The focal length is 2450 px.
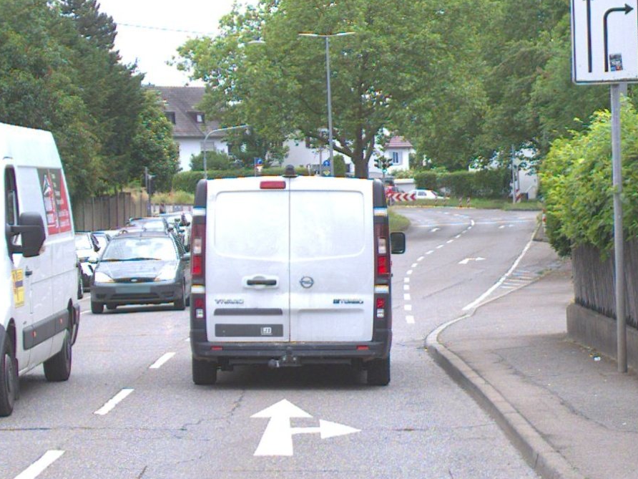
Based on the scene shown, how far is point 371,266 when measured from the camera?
21566mm

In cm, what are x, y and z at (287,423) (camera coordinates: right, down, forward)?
(-24, 135, 1816)

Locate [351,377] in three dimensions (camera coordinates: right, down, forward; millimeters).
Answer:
(311, 1323, 23650)

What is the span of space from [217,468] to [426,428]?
131 inches

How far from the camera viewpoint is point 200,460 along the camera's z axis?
15358 millimetres

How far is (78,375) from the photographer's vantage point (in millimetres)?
23877

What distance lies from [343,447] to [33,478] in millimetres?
2815

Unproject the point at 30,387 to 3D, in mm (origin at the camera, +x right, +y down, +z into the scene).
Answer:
(-2296, 1168, 19534)

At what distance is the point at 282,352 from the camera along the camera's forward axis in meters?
21.5

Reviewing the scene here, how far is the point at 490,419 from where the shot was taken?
1824 centimetres

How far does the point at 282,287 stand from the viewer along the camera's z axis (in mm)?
21545

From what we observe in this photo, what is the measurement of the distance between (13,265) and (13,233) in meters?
0.56

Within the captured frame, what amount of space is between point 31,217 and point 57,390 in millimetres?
2372

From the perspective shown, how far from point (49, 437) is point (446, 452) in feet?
9.54

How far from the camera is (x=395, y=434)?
1711 centimetres

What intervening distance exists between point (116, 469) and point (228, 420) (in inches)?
145

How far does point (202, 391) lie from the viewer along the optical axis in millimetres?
21592

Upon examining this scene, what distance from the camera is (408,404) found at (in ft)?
65.6
